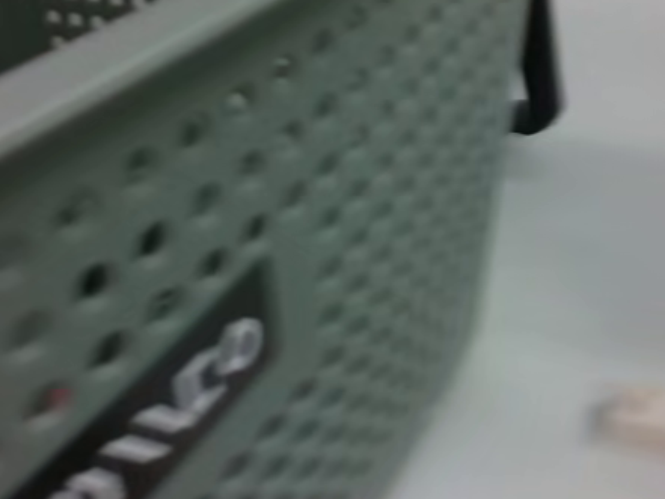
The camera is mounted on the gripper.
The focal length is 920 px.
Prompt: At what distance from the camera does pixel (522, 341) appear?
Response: Maybe 29.2 cm.

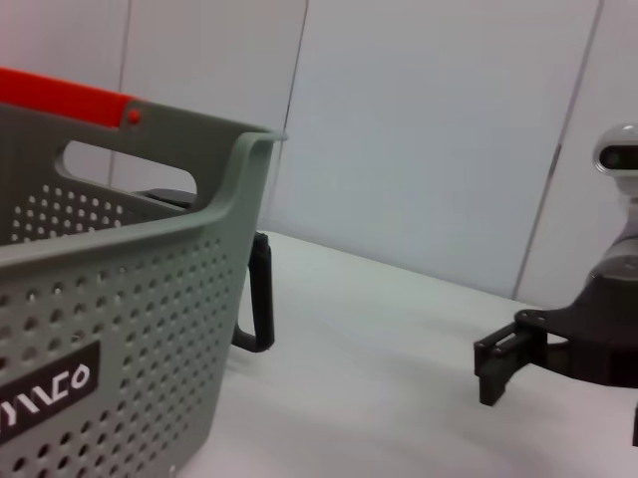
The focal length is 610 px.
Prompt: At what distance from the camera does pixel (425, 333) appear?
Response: Maybe 62.9 cm.

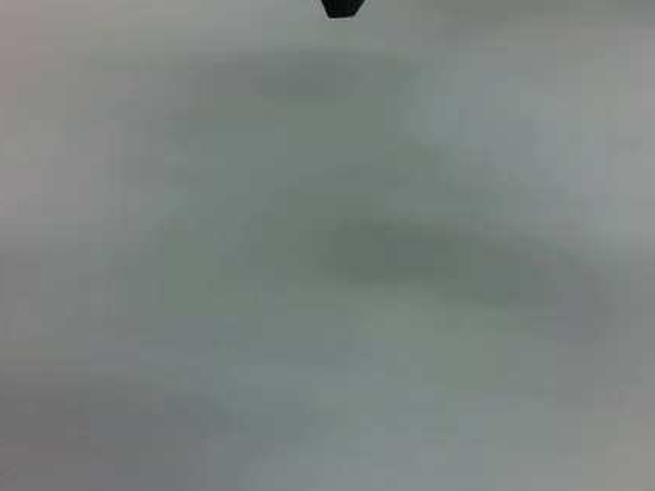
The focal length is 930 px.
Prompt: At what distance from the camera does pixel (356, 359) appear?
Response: Maybe 27.7 cm.

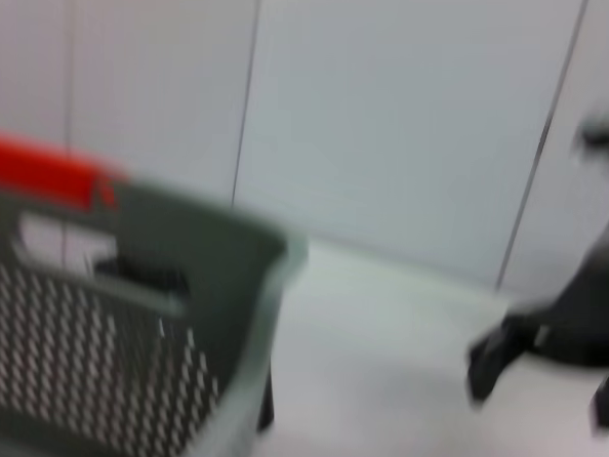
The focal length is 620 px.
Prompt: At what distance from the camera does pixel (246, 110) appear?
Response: Maybe 85.8 cm.

